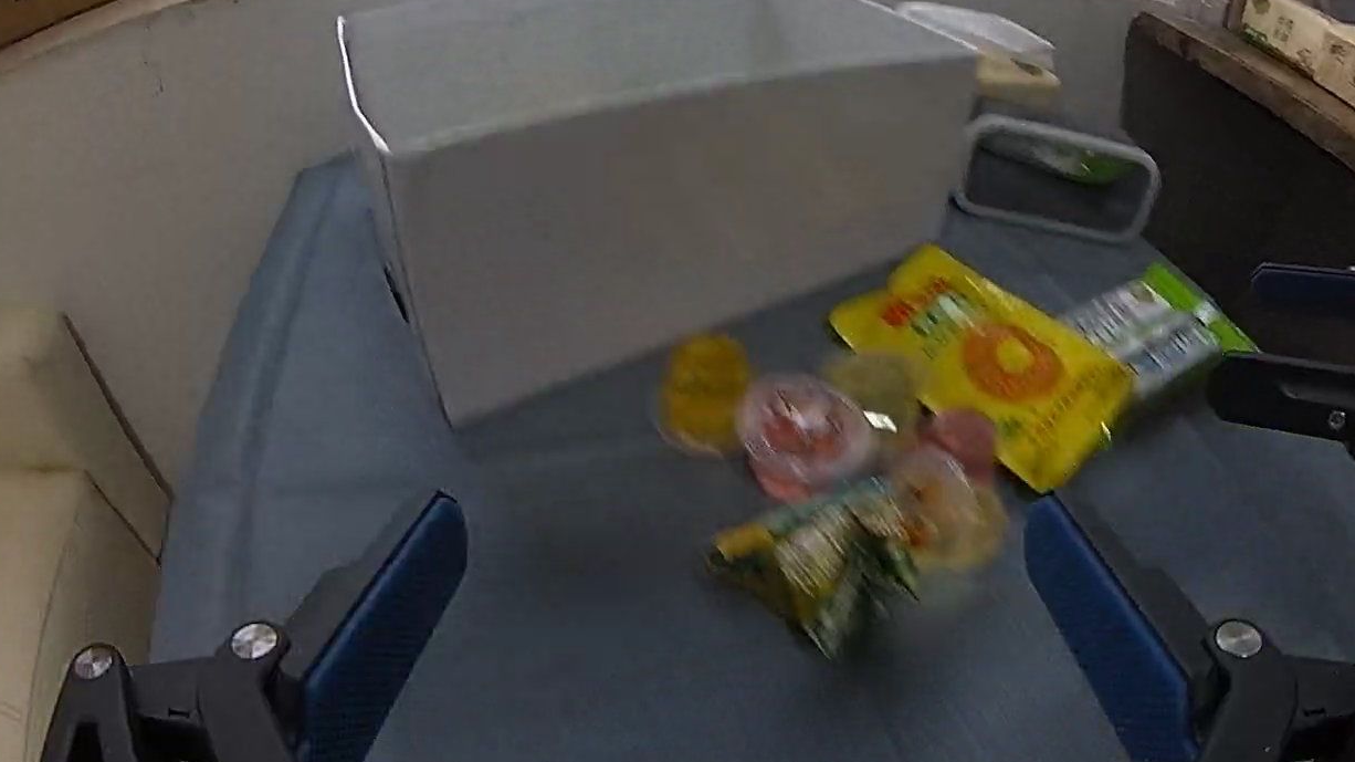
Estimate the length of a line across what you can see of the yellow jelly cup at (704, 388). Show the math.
Actual size ≈ 4.7 cm
Edges: (690, 450), (717, 334)
Size in the image = √((717 − 690)² + (450 − 334)²) = 119 px
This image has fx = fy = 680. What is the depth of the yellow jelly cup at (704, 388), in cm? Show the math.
Distance = focal length × actual size / size in the image = 680 × 4.7 / 119 = 26.9 cm
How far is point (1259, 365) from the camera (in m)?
0.139
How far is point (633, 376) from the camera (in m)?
0.286
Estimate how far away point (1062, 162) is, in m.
0.430
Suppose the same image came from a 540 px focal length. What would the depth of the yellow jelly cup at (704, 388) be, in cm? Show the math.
Distance = focal length × actual size / size in the image = 540 × 4.7 / 119 = 21.3 cm
